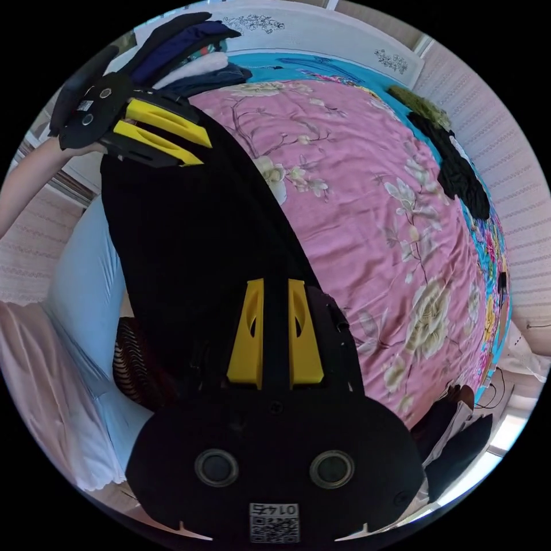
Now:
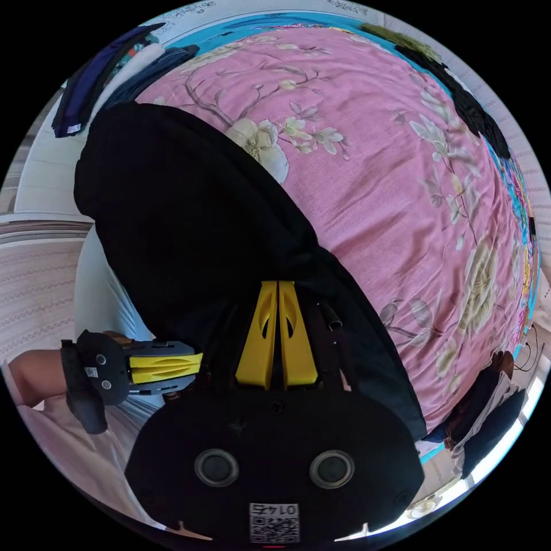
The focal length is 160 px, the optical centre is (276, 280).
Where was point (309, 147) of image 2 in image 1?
[303, 188]
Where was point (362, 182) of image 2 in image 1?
[333, 219]
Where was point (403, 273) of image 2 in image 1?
[353, 288]
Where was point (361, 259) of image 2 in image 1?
[323, 270]
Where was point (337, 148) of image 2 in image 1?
[321, 193]
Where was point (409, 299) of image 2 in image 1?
[357, 310]
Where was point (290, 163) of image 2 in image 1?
[287, 195]
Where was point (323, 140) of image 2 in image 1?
[313, 186]
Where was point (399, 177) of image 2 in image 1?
[362, 220]
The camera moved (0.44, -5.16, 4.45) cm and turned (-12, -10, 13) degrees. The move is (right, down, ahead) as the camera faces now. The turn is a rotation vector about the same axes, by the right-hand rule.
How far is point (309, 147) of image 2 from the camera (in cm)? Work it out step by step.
In image 1: (303, 188)
Lens distortion: too large to triangulate
Depth ≈ 12.1 cm
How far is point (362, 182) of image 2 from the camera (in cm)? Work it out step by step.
In image 1: (333, 219)
Lens distortion: too large to triangulate
Depth ≈ 12.5 cm
